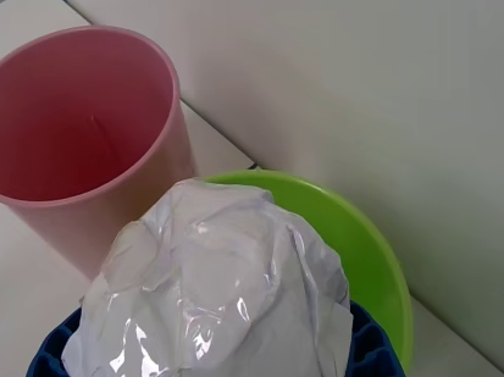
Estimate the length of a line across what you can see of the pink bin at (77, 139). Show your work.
Physical span ≈ 15.8 cm
Opposite edges: (9, 206), (161, 50)
Span in pixels = √((161 − 9)² + (206 − 50)²) = 218 px
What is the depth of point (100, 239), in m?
0.359
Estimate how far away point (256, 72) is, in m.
0.443
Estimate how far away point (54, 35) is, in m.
0.399
